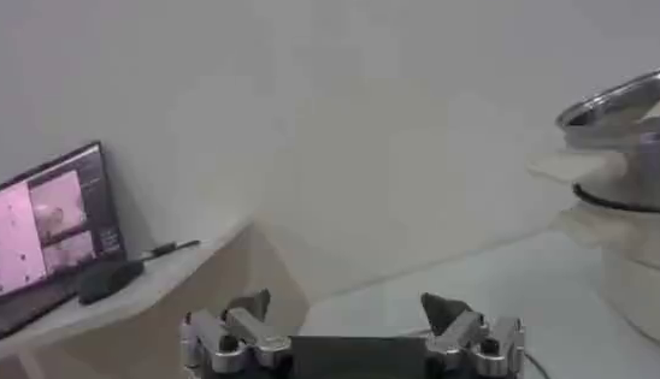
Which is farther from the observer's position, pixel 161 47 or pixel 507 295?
pixel 161 47

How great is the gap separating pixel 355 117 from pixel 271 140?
0.532 ft

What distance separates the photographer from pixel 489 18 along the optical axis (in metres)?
0.632

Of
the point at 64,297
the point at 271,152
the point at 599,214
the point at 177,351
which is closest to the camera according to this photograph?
the point at 599,214

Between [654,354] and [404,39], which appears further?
[404,39]

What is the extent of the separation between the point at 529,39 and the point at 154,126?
26.86 inches

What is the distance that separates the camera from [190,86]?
749 mm

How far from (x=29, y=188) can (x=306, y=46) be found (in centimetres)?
66.0

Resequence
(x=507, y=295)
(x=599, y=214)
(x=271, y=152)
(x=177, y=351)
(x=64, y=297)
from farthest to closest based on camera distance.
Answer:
(x=177, y=351) > (x=271, y=152) > (x=64, y=297) > (x=507, y=295) > (x=599, y=214)

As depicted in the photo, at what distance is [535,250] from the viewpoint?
62.5cm

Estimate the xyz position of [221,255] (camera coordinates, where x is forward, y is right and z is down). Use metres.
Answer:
(0.804, -0.222, 0.135)

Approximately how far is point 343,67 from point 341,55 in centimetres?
2.0

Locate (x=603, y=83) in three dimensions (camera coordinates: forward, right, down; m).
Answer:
(0.618, 0.425, -0.164)

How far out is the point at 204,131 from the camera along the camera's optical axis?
76.1 cm

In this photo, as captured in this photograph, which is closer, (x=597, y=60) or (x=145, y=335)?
(x=597, y=60)

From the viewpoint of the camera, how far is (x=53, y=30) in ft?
2.556

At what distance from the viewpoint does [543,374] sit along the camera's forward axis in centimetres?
38.5

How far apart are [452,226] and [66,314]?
605 mm

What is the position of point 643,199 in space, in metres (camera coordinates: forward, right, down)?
(0.305, 0.243, 0.008)

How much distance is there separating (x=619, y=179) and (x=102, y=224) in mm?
823

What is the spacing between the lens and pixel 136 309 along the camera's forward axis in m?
0.448

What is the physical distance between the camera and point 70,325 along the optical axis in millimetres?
460

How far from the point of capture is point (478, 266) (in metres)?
0.653
